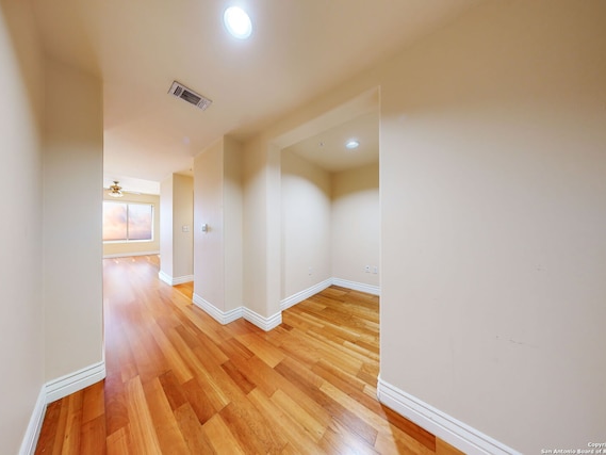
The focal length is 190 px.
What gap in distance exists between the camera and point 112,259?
5.95 meters

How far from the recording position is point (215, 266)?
2414 millimetres

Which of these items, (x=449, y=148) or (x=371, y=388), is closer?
(x=449, y=148)

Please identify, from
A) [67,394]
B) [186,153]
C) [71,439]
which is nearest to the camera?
[71,439]

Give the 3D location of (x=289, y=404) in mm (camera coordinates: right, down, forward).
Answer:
(-112, 1195, 1278)

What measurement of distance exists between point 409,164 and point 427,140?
16 centimetres

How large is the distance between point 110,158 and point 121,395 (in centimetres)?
323

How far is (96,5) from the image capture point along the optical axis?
93cm

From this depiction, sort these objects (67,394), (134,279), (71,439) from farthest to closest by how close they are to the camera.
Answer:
(134,279)
(67,394)
(71,439)

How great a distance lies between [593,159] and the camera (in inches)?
34.2

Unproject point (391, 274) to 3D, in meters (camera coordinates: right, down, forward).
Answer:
(0.57, 0.31, 1.31)

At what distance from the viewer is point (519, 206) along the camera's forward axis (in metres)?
0.99

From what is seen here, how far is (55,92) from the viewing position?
1207 mm

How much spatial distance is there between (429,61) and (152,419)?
278 centimetres

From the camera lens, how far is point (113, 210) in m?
6.17

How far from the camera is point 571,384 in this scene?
0.90 m

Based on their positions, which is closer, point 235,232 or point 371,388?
point 371,388

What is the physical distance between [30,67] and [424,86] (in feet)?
7.37

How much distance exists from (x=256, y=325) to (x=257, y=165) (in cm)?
194

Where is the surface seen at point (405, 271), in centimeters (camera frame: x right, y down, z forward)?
(64, 28, 127)

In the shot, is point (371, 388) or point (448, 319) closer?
point (448, 319)

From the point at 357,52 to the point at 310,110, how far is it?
0.55 m

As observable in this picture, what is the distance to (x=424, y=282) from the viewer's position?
47.5 inches
